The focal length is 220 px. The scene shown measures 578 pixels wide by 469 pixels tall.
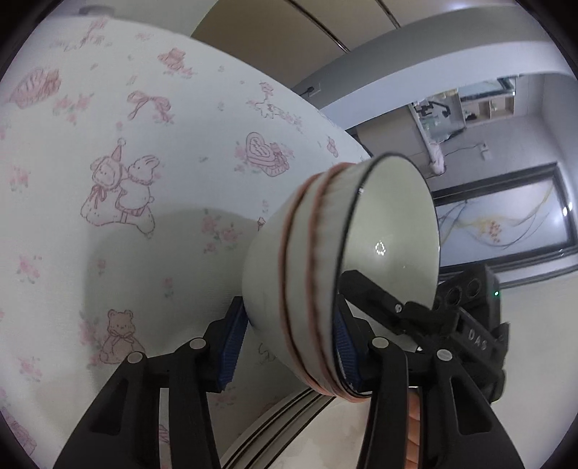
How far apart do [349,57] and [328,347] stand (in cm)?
145.6

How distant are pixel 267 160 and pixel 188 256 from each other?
10.1 centimetres

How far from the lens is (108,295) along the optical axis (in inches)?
3.03

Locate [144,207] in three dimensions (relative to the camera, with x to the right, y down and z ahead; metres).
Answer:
(-0.076, -0.019, 0.098)

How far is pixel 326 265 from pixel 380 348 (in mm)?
36

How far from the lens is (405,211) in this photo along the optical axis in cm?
12.6

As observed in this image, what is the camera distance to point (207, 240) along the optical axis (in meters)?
0.12

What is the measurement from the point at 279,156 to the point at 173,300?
0.470 feet

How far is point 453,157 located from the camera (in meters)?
1.46

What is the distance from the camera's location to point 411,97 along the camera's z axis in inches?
32.78

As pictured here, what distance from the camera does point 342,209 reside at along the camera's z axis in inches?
2.72

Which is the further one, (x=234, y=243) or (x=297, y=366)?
(x=234, y=243)

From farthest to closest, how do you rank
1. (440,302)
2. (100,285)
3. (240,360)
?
1. (440,302)
2. (240,360)
3. (100,285)

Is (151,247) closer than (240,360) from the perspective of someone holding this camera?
Yes

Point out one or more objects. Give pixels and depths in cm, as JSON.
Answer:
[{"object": "floral tablecloth", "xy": [145, 180], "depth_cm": 10.0}]

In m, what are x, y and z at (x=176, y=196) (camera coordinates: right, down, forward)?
(-0.064, -0.026, 0.113)

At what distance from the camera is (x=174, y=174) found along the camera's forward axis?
113mm

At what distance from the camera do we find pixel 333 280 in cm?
6.5
